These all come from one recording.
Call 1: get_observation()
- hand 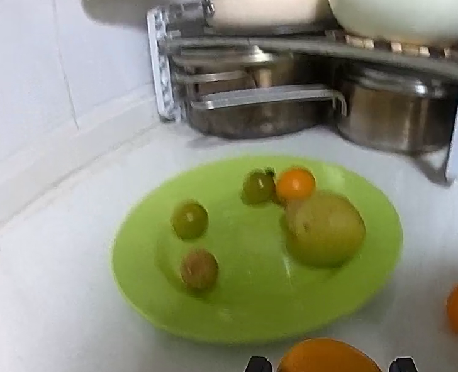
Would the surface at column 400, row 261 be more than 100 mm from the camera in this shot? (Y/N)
Y
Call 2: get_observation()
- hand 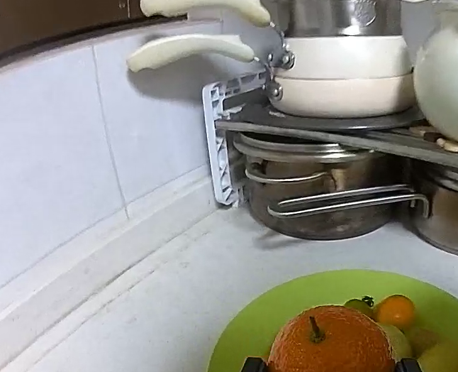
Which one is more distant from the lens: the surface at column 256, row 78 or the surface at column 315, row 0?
the surface at column 256, row 78
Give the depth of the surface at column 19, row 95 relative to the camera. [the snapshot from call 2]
316 mm
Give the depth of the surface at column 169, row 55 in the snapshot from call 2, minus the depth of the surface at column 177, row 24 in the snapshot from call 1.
-121 mm
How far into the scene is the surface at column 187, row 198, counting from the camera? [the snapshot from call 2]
483 mm
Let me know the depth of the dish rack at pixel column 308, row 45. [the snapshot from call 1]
362 mm
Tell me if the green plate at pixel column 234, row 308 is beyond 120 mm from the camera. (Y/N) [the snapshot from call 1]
Y
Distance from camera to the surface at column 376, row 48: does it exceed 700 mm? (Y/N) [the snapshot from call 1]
N
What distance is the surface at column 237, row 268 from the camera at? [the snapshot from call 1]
270 mm
